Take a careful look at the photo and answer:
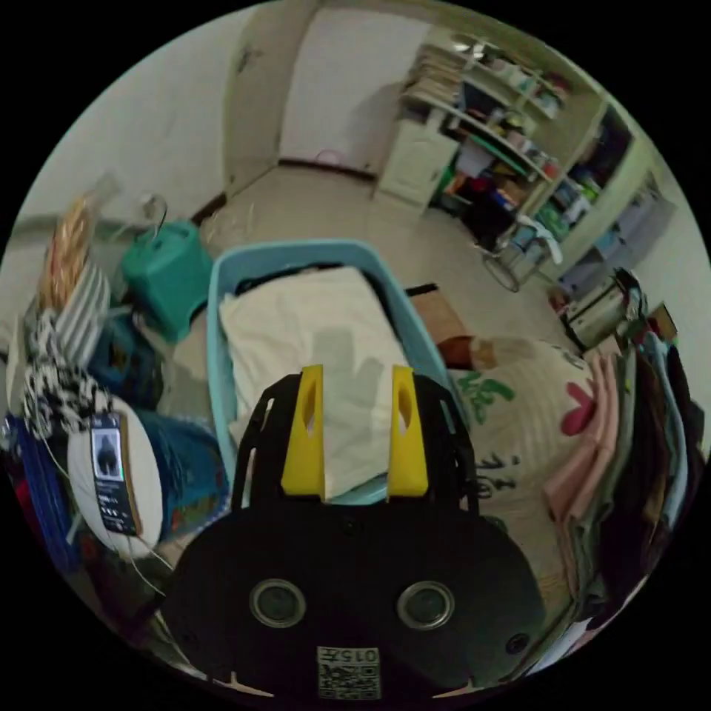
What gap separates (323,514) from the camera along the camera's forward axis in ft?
0.159

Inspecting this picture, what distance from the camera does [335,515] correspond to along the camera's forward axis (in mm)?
48

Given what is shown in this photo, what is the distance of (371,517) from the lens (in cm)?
4.8

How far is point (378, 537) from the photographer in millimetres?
43

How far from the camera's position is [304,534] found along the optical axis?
1.70 inches

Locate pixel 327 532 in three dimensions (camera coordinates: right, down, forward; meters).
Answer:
(-0.008, 0.044, 0.044)

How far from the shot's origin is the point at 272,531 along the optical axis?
0.141 feet

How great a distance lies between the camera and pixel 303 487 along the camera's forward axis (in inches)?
2.42

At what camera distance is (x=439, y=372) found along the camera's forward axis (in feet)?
1.106

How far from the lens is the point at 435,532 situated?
4.4 centimetres

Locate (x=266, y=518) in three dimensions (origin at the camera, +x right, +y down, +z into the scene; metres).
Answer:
(-0.026, 0.044, 0.046)
